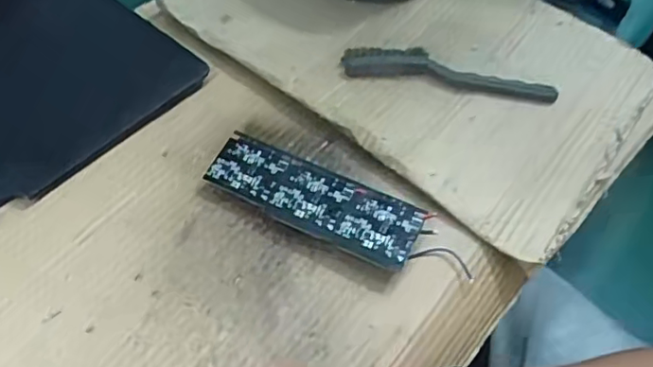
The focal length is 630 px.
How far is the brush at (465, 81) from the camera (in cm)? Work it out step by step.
Edge pixels: (340, 59), (554, 87)
True size parallel to the image plane ≈ 17.7 cm
Size in the image = √((554 - 340)² + (87 - 59)²) = 216 px
Depth = focal length × true size / size in the image = 630 × 17.7 / 216 = 51.6 cm
